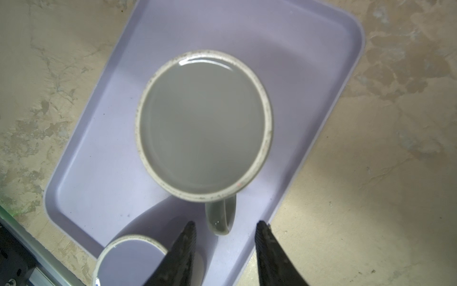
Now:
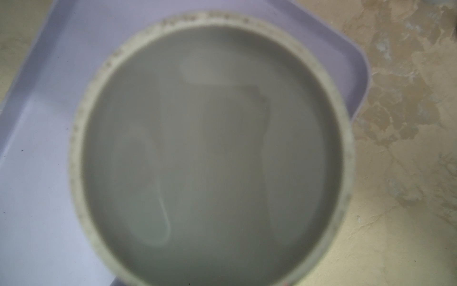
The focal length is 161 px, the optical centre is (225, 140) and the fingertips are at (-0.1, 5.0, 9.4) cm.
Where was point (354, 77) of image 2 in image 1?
[351, 41]
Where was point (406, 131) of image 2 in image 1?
[413, 85]
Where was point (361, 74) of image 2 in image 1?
[357, 37]
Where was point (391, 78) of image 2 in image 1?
[391, 39]
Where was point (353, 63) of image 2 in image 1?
[350, 30]
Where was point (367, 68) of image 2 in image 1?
[361, 31]
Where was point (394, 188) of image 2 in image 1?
[406, 141]
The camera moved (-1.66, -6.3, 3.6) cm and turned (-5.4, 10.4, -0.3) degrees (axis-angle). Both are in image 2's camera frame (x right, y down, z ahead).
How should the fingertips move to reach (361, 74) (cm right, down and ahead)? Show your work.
Same point in image 1: (357, 37)
Lens distortion: small, but non-square pixels can throw off triangulation
Depth by eye ≈ 15.0 cm
Right of the camera ≈ 12.7 cm
Down from the camera ≈ -5.8 cm
Offset = (right, down, depth) - fingertips = (12.7, -5.8, 15.0) - (-0.1, 5.0, 9.4) = (12.8, -10.8, 5.6) cm
Between the fingers? no
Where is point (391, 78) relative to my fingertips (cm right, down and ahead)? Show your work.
Same point in image 1: (391, 39)
Lens distortion: small
With the camera's turn undone = (391, 39) rotated by (5.4, -10.4, 0.3) degrees = (348, 35)
Shift in x = 348 - 391 = -43 px
Pixels from centre = 348 - 225 = 123 px
Depth = (focal length × move right - pixels from centre × move ahead) / shift = (161 × (-1.66) - 123 × 3.6) / (-43) = (-267.26 - 442.8) / (-43) = -710.06 / (-43) = 16.5 cm
Right of the camera ≈ 17.0 cm
Down from the camera ≈ -6.0 cm
Offset = (right, down, depth) - fingertips = (17.0, -6.0, 16.5) - (-0.1, 5.0, 9.4) = (17.1, -11.0, 7.1) cm
Between the fingers? no
